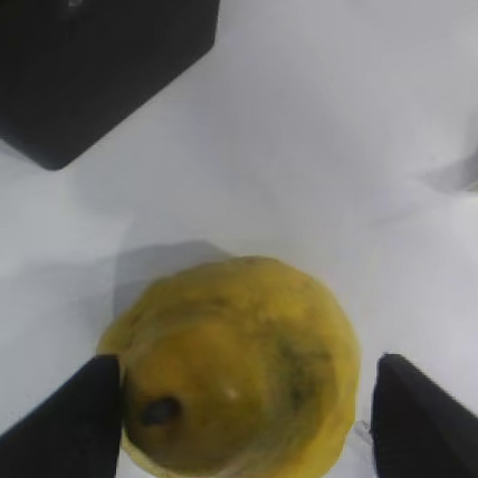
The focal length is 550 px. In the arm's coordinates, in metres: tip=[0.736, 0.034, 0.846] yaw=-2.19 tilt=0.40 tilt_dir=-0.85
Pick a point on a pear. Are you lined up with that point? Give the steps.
Pear: at (238, 379)
Spot straight below the gripper: (248, 394)
Offset right in the picture ≈ -0.003 m
Offset up in the picture ≈ 0.006 m
Picture right, in the arm's axes = (cos(yaw), sin(yaw)) = (cos(-2.19), sin(-2.19)) = (-0.580, -0.814)
Picture up, in the arm's axes = (-sin(yaw), cos(yaw)) = (0.814, -0.580)
Move = offset right · picture right + offset up · picture up = -0.003 · (-0.580, -0.814) + 0.006 · (0.814, -0.580) = (0.007, -0.001) m
New position = tip + move = (0.736, 0.034) + (0.007, -0.001) = (0.743, 0.033) m
Length of the move = √(0.007² + (-0.001)²) = 0.007 m
Lined up (within 0.02 m)? 0.007 < 0.02, so yes
